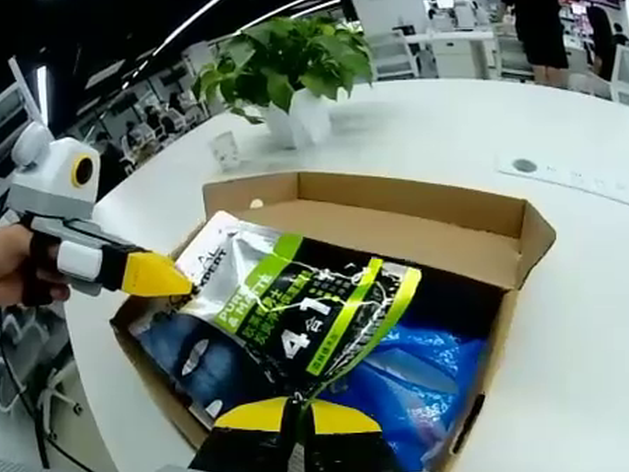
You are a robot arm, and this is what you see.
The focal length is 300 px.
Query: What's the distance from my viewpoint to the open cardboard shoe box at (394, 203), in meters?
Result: 0.328 meters
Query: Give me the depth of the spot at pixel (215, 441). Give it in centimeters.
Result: 6.5 centimeters
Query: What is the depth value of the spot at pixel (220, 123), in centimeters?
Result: 134.1 centimeters
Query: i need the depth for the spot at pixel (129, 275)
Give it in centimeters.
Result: 16.5 centimeters
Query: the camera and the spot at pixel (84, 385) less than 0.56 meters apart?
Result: Yes
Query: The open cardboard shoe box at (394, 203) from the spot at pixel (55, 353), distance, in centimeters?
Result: 235.0 centimeters
